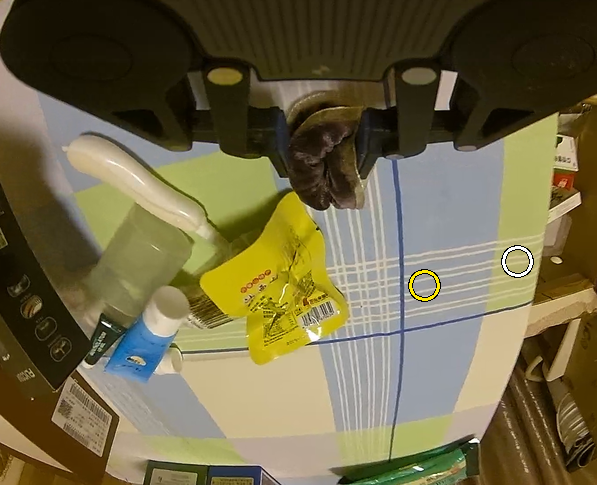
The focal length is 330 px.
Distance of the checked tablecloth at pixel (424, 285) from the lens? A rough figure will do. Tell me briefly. Close to 23 centimeters.
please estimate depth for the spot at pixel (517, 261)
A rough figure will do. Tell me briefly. 22 centimeters from the camera.
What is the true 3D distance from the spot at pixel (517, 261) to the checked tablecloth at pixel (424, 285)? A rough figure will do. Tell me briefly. Approximately 8 centimeters.
